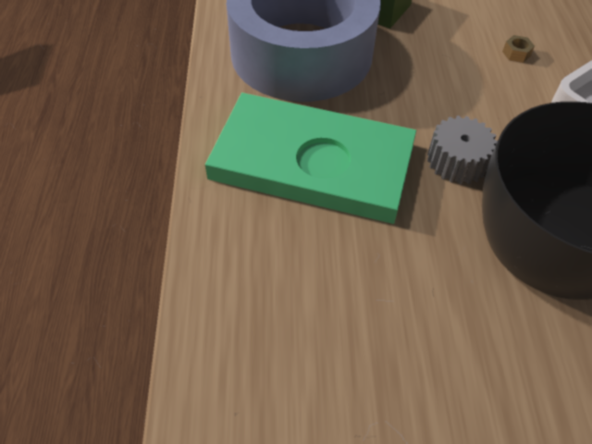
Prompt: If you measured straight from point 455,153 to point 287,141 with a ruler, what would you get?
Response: 11 cm

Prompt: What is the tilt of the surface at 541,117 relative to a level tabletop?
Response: 89 degrees

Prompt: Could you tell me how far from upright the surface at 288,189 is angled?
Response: 1 degree

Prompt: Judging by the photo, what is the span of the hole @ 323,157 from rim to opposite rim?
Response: 4 cm

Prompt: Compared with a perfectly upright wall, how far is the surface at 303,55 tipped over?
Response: 0 degrees

